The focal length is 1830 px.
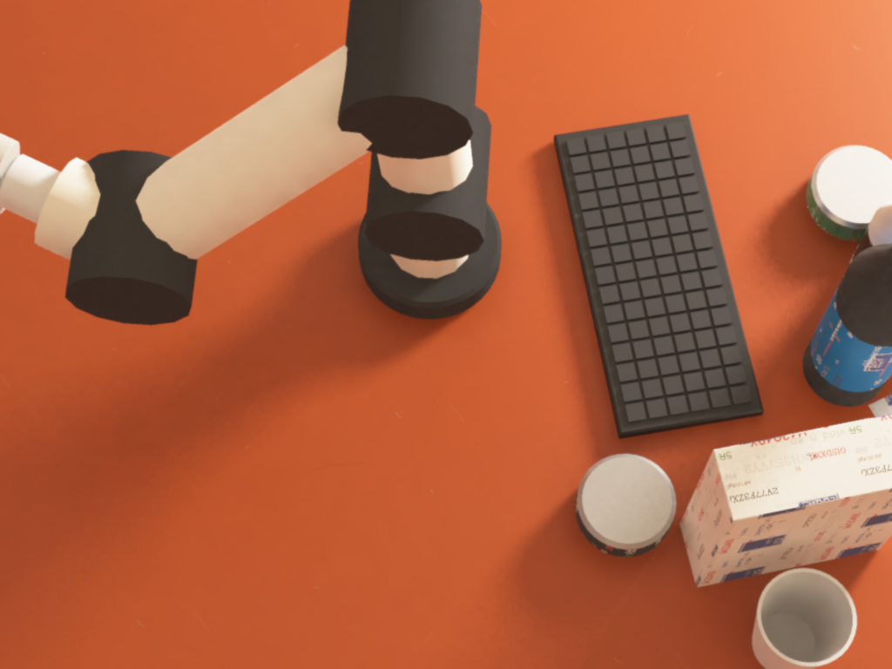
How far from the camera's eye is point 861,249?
1.629 metres

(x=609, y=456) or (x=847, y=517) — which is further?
(x=609, y=456)

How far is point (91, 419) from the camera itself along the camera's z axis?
5.334ft

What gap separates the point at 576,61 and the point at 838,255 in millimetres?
312

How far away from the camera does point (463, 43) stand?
1.331 m

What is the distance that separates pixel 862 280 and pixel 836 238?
247 mm

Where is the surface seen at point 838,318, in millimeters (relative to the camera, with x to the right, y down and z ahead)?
(323, -13, 1503)

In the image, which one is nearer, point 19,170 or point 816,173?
point 19,170

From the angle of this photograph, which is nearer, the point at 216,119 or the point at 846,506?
the point at 846,506

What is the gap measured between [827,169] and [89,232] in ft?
2.245

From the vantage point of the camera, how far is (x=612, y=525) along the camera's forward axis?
1555 mm

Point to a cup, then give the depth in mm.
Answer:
(803, 620), 1556 mm

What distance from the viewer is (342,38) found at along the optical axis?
1767mm

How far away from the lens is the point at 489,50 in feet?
5.781

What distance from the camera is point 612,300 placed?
5.412ft

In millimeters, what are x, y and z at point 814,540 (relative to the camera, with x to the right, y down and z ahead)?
(301, 168, 1494)

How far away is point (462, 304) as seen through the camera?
1641 millimetres

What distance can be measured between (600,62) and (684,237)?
0.673 feet
